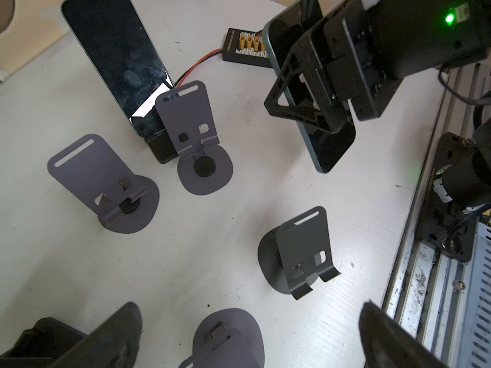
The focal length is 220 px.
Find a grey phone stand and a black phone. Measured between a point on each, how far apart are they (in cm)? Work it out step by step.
Grey phone stand: at (121, 195), depth ≈ 26.4 cm
Black phone: at (101, 17), depth ≈ 24.0 cm
Gap in the image plane ≈ 18.3 cm
Depth gap = 26.4 − 24.0 = 2.4 cm
Total distance = √(gap in the image plane² + depth gap²) = √(18.3² + 2.4²) = 18.5 cm
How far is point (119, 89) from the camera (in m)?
0.263
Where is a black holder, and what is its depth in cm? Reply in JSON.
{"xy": [226, 361], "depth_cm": 18.4}
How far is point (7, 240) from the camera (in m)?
0.293
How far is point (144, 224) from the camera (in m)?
0.307
